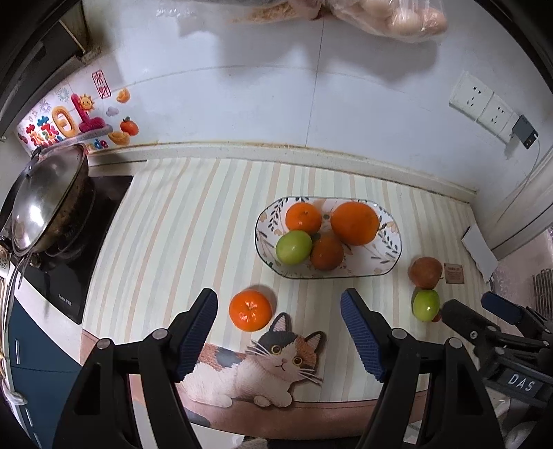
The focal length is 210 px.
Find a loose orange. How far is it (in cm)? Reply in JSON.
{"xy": [251, 309], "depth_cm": 28.3}
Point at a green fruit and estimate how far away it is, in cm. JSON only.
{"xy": [425, 305], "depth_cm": 29.2}
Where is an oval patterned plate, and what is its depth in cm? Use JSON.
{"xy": [388, 255], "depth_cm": 36.0}
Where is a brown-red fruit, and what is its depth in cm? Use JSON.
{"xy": [425, 271], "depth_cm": 31.1}
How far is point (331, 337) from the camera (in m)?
0.310
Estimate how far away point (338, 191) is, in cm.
44.1
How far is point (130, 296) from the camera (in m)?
0.323
